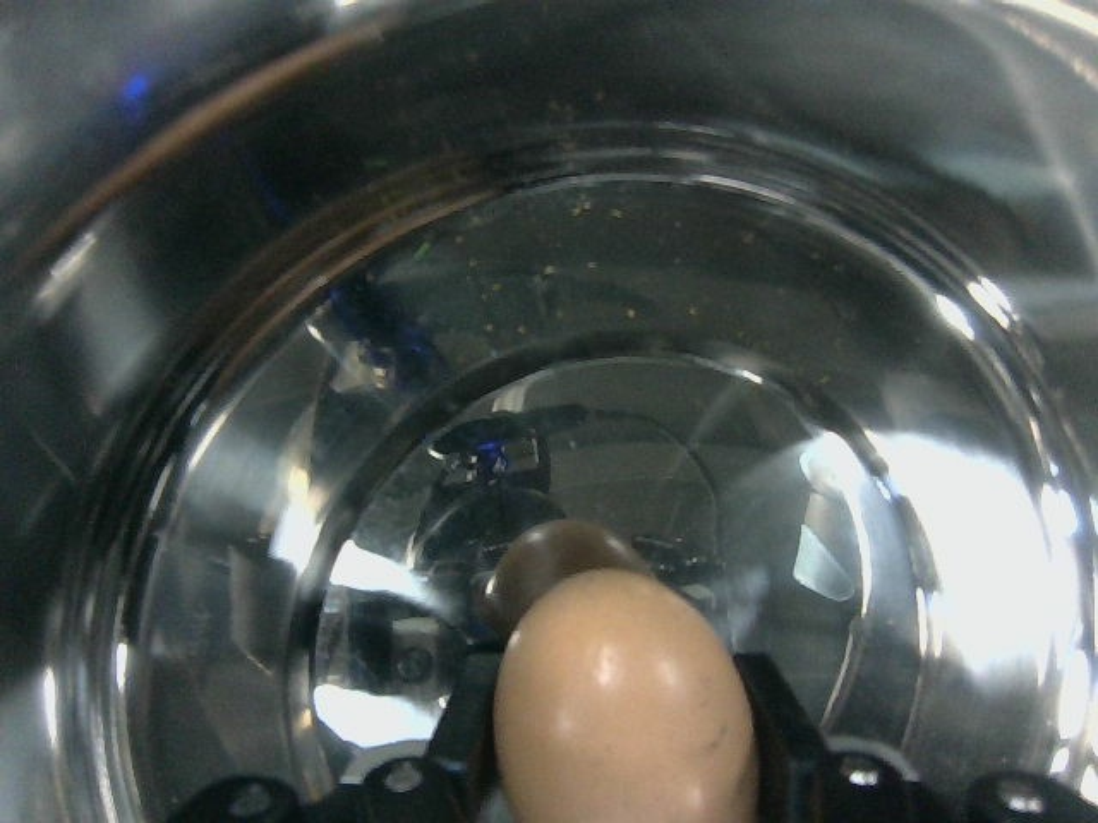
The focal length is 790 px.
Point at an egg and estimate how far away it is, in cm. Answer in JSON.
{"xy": [623, 712], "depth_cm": 13.6}
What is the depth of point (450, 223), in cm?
20.6
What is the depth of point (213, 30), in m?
0.102
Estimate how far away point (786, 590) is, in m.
0.226
